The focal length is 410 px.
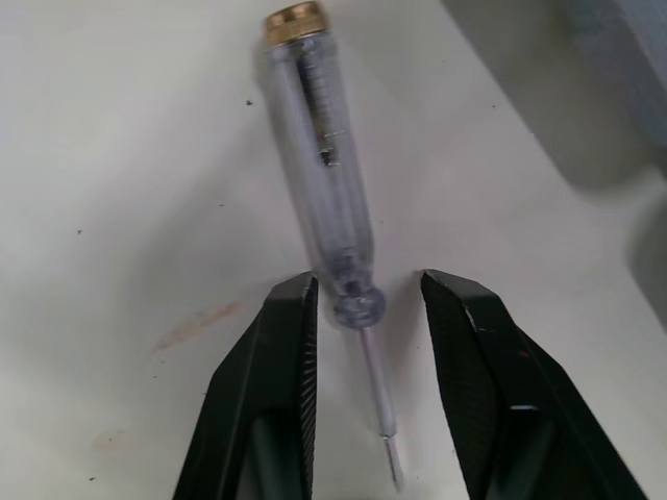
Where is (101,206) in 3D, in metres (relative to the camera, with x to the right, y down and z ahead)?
(-0.053, -0.009, 0.092)

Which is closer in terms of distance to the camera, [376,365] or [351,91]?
[351,91]

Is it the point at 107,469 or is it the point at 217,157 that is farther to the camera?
the point at 107,469

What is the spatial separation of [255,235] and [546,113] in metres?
0.071

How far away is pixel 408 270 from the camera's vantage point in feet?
0.331

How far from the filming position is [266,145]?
0.294ft

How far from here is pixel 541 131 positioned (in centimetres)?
9.1

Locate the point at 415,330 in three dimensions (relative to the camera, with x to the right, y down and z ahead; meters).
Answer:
(0.021, 0.022, 0.106)

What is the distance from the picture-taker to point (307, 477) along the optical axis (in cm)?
6.7

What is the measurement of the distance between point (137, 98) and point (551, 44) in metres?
0.086

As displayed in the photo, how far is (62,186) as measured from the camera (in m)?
0.090

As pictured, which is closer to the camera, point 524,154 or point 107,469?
point 524,154

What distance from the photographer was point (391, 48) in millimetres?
85

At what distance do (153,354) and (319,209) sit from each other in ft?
0.194

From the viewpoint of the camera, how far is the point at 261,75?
85 millimetres

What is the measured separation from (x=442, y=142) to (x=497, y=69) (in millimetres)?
18

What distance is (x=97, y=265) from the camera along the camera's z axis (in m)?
0.097

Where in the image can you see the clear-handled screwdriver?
[318, 188]
